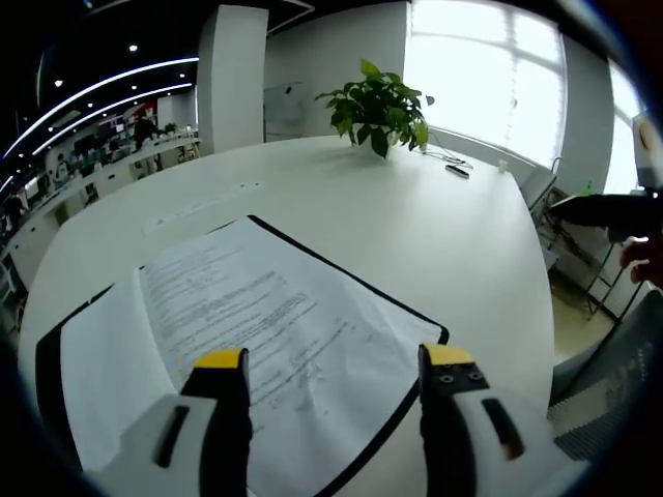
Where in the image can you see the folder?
(281, 312)

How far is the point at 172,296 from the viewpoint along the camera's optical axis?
17.2 cm

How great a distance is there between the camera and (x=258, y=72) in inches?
78.22

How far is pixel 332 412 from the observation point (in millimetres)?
108

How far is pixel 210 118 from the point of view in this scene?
1.921m

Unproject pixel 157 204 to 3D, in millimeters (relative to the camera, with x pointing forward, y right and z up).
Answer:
(376, -408, 102)

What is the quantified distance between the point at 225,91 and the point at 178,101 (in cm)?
455.9

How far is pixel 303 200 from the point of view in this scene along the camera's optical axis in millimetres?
386

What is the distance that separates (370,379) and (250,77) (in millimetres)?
3074

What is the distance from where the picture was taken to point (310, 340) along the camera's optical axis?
155 mm

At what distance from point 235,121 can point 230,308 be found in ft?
9.217

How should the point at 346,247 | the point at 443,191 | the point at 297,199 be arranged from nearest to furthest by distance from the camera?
the point at 346,247, the point at 297,199, the point at 443,191

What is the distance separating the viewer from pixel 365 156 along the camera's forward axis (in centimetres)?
74.6

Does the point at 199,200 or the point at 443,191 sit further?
the point at 443,191

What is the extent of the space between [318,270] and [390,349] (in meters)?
0.109

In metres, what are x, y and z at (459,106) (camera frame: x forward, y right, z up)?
(1.566, 1.255, 1.424)

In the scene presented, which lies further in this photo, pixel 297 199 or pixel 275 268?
pixel 297 199

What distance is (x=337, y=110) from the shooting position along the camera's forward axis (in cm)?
67.2
